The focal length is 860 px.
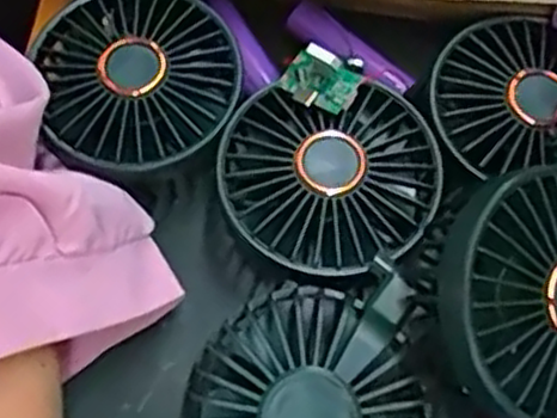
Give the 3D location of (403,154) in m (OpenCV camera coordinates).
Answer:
(0.050, -0.022, 0.341)

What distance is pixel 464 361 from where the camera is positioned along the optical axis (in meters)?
0.27

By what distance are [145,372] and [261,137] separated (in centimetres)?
10.3

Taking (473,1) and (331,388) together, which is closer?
(331,388)

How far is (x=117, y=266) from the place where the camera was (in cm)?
31.7

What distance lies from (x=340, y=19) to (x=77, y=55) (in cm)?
12.1

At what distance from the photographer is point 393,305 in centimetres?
31.2

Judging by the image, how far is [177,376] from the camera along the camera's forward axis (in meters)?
0.34

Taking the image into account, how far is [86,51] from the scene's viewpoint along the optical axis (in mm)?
355

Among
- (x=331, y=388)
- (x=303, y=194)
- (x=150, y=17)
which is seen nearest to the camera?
(x=331, y=388)

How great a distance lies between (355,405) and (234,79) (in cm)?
13.9

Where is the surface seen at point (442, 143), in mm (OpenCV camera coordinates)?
(66, -26, 340)

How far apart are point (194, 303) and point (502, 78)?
0.519 ft

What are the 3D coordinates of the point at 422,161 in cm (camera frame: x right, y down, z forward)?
(5.8, -1.9, 34.2)

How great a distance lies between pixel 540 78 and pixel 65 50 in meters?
0.20

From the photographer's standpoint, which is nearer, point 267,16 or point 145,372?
point 145,372

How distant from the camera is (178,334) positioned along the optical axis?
352 millimetres

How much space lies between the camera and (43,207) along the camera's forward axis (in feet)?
0.96

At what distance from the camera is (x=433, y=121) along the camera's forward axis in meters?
0.34

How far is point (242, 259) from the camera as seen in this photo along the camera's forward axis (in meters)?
0.37

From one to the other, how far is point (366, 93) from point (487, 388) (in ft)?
0.45

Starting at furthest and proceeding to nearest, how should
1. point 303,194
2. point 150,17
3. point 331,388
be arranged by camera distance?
1. point 150,17
2. point 303,194
3. point 331,388

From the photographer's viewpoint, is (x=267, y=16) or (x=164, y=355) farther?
(x=267, y=16)
